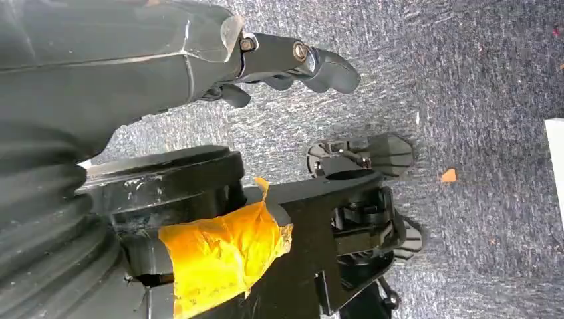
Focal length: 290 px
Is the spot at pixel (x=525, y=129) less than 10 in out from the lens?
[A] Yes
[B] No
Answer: B
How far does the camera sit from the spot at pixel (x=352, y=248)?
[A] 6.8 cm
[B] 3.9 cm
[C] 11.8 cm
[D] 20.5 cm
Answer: D
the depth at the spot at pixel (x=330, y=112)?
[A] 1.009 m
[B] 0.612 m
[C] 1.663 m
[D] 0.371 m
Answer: B
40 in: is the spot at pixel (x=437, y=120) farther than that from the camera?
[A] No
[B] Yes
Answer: A
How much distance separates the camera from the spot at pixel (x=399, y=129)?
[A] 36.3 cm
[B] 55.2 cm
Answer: B
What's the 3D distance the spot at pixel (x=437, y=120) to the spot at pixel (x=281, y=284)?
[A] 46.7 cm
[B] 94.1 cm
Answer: A
